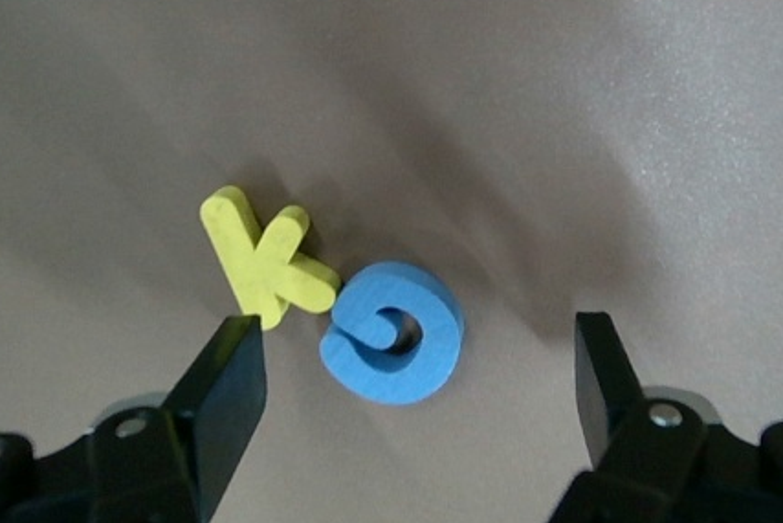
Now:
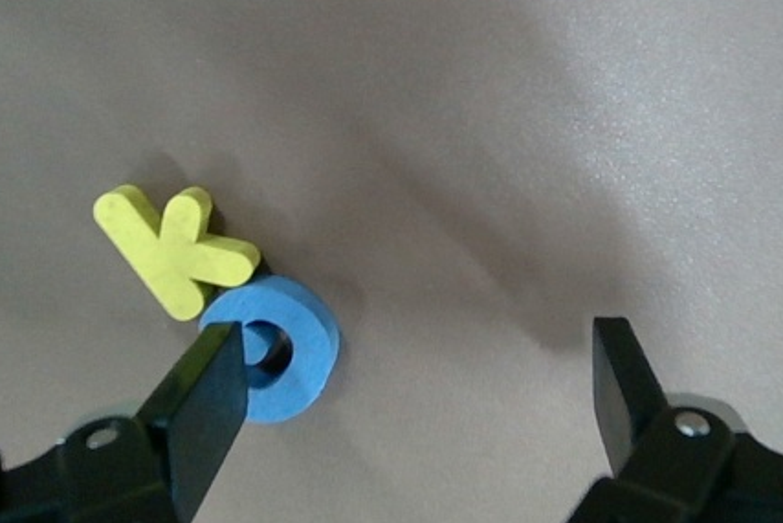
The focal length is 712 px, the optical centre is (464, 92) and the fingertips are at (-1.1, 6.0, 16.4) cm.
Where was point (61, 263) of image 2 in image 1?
[160, 253]
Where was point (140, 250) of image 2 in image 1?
[234, 256]
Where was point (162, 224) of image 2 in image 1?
[261, 238]
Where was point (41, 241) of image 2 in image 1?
[143, 230]
